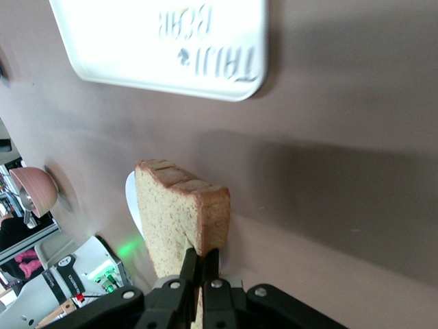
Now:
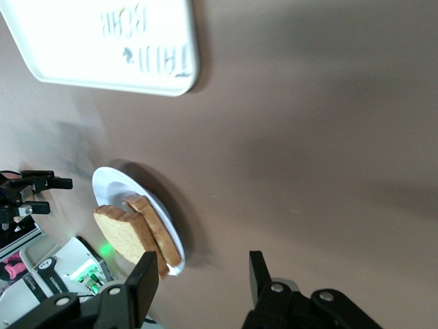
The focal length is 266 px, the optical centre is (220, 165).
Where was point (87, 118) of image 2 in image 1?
[126, 119]
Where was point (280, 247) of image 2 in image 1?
[332, 266]
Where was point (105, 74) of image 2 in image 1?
[155, 75]
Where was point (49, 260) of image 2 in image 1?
[68, 258]
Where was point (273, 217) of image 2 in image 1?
[328, 234]
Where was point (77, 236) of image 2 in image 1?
[96, 235]
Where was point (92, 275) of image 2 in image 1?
[109, 276]
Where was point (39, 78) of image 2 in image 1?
[82, 76]
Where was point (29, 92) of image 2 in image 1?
[68, 89]
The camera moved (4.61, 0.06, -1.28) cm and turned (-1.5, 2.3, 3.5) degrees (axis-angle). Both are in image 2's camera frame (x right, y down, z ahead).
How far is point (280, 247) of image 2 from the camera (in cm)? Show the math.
Same point in image 1: (332, 266)
Lens distortion: small
Corrected for the turn = (332, 266) rotated by (1.5, -2.3, -3.5) degrees = (324, 250)
Parallax in x = 324 − 280 = 44 px
Pixels from centre = 324 − 220 = 104 px
Depth = (focal length × move right − pixels from centre × move ahead) / parallax = (266 × 4.61 − 104 × (-1.28)) / 44 = (1226.26 − (-133.12)) / 44 = 1359.38 / 44 = 30.9 cm
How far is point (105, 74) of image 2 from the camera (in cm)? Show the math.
Same point in image 1: (155, 75)
Lens distortion: small
Corrected for the turn = (155, 75) rotated by (1.5, -2.3, -3.5) degrees = (137, 71)
Parallax in x = 137 − 105 = 32 px
Pixels from centre = 137 − 220 = -83 px
Depth = (focal length × move right − pixels from centre × move ahead) / parallax = (266 × 4.61 − (-83) × (-1.28)) / 32 = (1226.26 − 106.24) / 32 = 1120.02 / 32 = 35.0 cm
